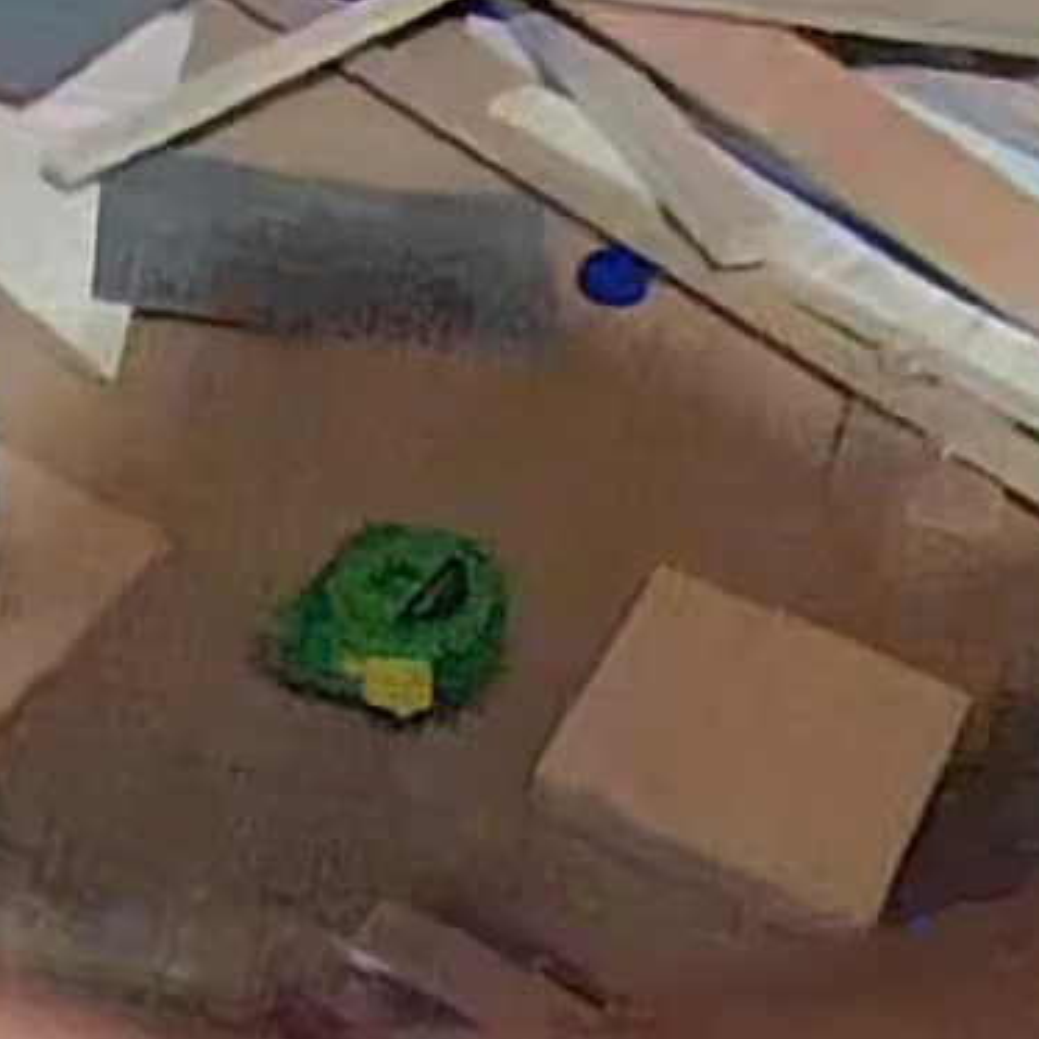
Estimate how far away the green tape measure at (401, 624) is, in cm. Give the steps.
Opposite edges: (267, 634), (507, 633)
Actual size ~ 8.1 cm
Size in the image = sqrt((507 - 267)**2 + (634 - 633)**2) = 240 px
Focal length ~ 2000 px
Depth = focal length * actual size / size in the image = 2000 * 8.1 / 240 = 67.5 cm
